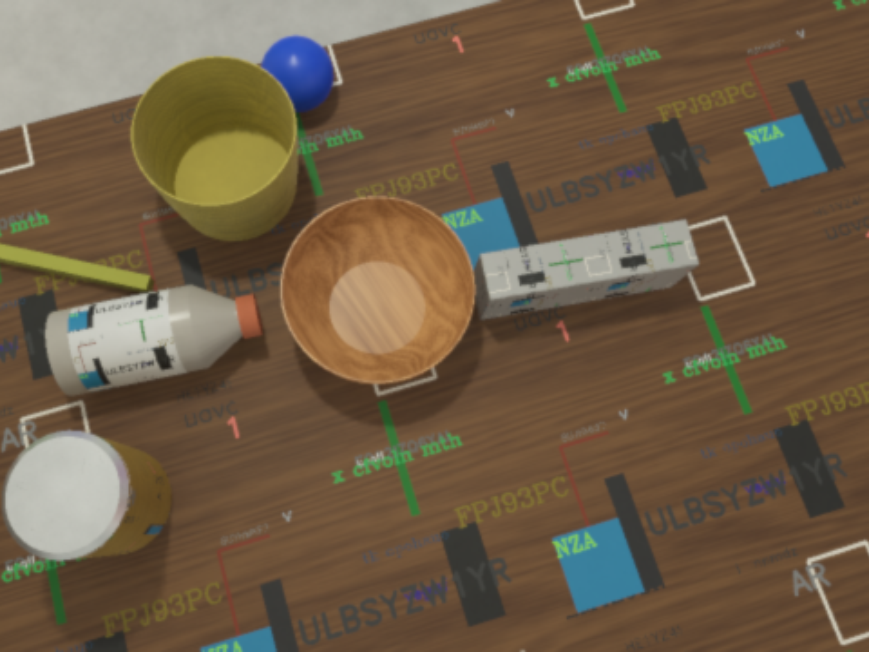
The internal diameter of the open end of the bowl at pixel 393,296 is 0.131 metres.
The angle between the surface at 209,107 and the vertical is 6 degrees.
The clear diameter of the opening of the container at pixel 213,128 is 0.110 metres.
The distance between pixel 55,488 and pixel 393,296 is 0.269 metres.
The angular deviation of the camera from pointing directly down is 15 degrees.
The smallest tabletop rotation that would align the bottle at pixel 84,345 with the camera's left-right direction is 13 degrees.
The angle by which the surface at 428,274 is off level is 44 degrees.
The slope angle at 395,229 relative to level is 56 degrees.
